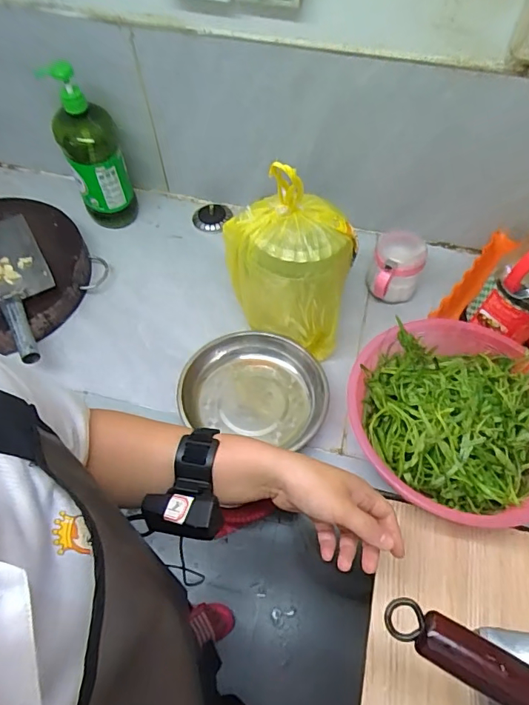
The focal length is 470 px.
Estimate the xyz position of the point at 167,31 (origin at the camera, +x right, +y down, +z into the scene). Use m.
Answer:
(-0.142, -0.473, 0.697)

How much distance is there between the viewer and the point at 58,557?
9.81 inches

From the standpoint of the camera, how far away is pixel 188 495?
42.2cm

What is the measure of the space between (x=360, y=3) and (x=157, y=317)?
58.4 centimetres

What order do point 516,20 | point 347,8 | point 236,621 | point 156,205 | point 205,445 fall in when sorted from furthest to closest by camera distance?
point 236,621 → point 156,205 → point 347,8 → point 516,20 → point 205,445

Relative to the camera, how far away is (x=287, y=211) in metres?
0.602

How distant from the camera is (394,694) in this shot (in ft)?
1.728

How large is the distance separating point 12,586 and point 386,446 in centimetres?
51.9

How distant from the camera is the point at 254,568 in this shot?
1378 millimetres

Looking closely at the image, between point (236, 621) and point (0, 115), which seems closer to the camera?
point (0, 115)

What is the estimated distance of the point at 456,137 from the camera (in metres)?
0.713

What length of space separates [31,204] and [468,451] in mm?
873

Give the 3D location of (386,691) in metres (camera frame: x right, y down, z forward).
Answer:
(0.137, 0.380, 0.530)

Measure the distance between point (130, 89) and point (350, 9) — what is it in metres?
0.374

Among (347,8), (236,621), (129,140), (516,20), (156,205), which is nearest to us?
(516,20)

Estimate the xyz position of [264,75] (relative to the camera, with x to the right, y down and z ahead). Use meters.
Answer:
(-0.001, -0.420, 0.718)

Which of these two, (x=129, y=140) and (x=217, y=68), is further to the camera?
(x=129, y=140)

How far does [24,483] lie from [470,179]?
77.8 cm

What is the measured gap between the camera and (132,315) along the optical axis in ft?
2.704

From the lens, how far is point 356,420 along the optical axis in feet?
1.980

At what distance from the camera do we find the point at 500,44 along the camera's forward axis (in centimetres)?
59.4

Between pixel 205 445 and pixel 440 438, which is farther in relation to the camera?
pixel 440 438

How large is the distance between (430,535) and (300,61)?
68.1 cm
